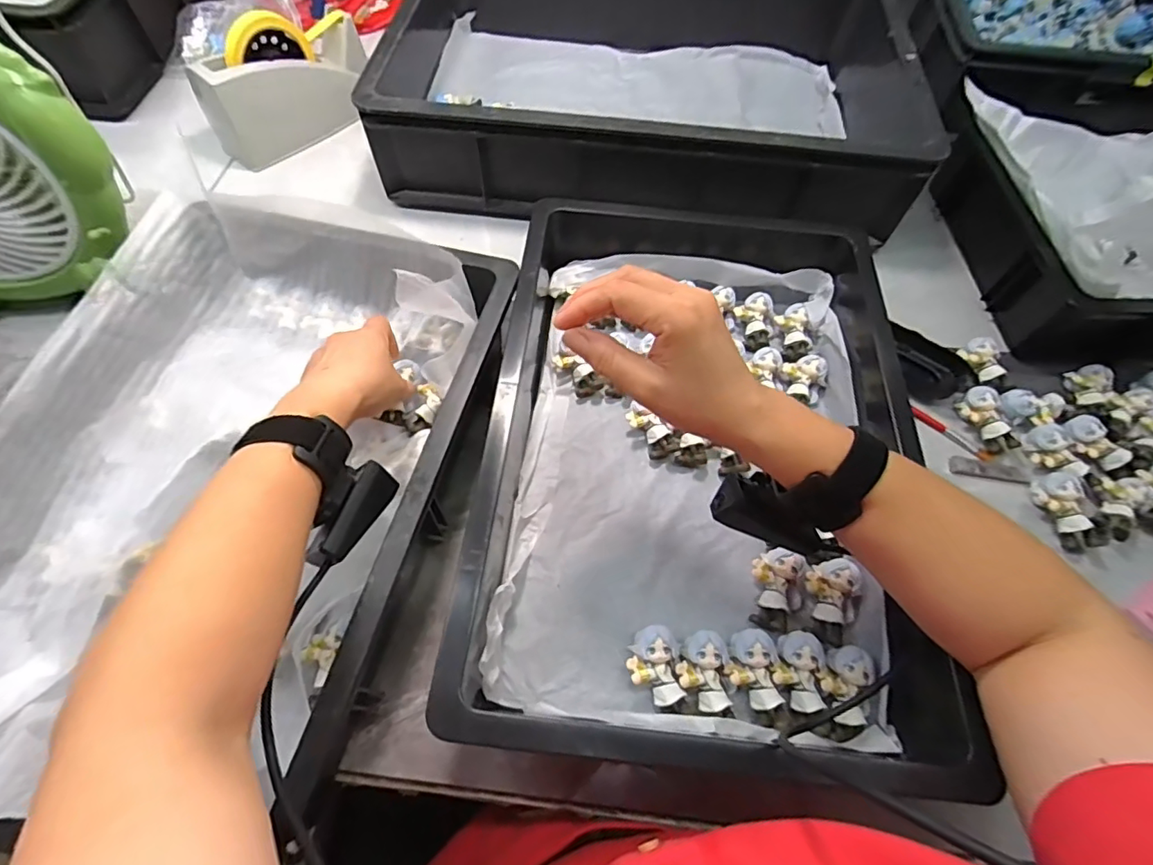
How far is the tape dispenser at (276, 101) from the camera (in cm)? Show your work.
Edges: (204, 116), (367, 59)
Physical size ≈ 20.7 cm
Size in the image = sqrt((367 - 204)^2 + (116 - 59)^2) = 173 px
Focal length ≈ 530 px
Depth = focal length * physical size / size in the image = 530 * 20.7 / 173 = 63.4 cm
